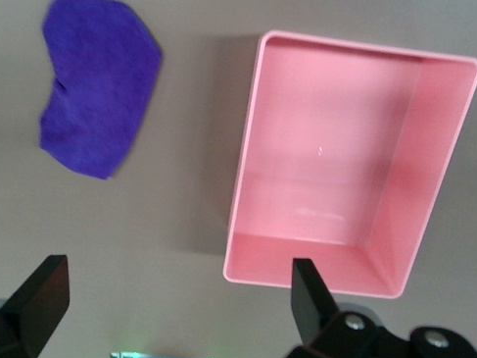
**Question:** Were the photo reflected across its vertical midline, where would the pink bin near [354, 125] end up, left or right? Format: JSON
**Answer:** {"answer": "left"}

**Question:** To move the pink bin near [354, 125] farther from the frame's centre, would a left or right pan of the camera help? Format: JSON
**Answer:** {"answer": "left"}

